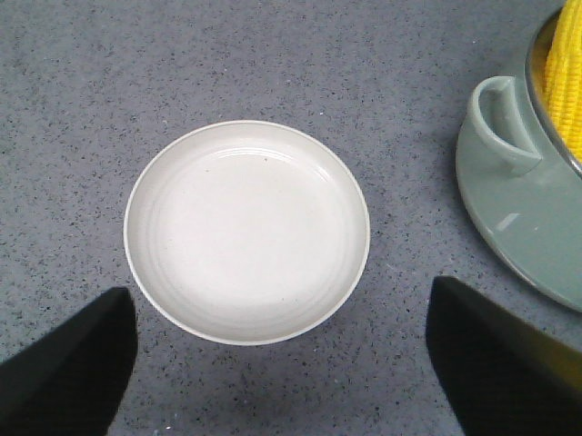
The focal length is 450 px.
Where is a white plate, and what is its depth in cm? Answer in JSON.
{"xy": [247, 222], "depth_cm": 37.5}
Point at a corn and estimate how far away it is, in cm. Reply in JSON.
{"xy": [562, 86], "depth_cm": 31.7}
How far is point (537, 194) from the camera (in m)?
0.307
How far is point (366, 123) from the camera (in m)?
0.449
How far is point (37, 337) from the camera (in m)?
0.331
